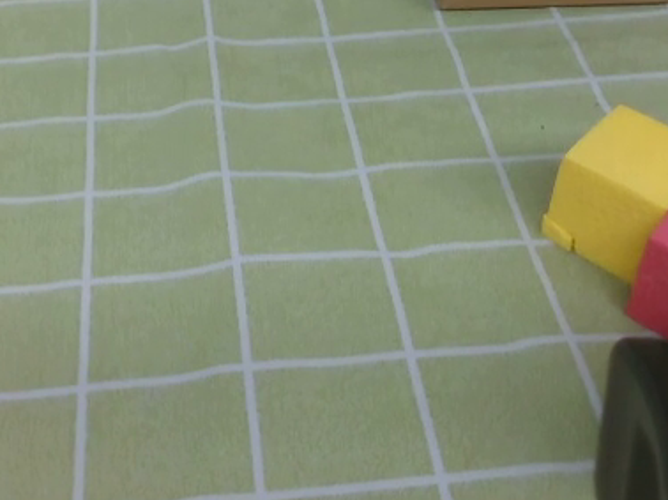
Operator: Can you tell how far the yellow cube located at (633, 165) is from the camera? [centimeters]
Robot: The depth is 33.5 centimeters.
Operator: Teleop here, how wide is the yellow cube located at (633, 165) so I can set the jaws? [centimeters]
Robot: 3.4 centimeters or so.
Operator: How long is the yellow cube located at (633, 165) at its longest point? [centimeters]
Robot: 5.0 centimeters or so.
